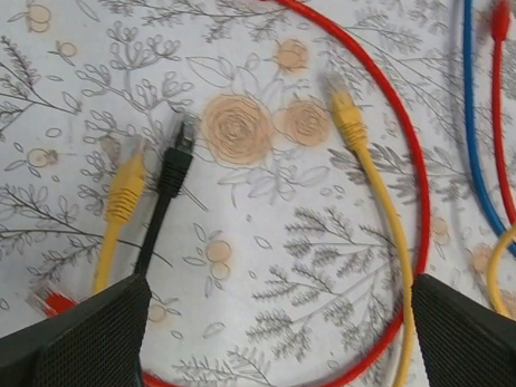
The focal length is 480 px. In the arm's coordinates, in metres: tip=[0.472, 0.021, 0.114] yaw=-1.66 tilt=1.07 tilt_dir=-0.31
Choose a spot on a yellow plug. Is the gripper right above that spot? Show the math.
Yellow plug: pixel (347, 116)
Where the gripper would land: (212, 285)
Gap right in the image ≈ 0.072 m
Gap up in the image ≈ 0.095 m
Image right, in the arm's axes = (cos(yaw), sin(yaw)) = (cos(-1.66), sin(-1.66)) = (-0.089, -0.996)
Image up, in the arm's axes = (-sin(yaw), cos(yaw)) = (0.996, -0.089)
Move = gap right × image right + gap up × image up = 0.072 × (-0.089, -0.996) + 0.095 × (0.996, -0.089) = (0.088, -0.080) m
Target = tip + move = (0.472, 0.021) + (0.088, -0.080) = (0.560, -0.059) m
Length of the move = √(0.088² + (-0.080)²) = 0.119 m
Lined up (within 0.02 m)? 0.119 ≥ 0.02, so no
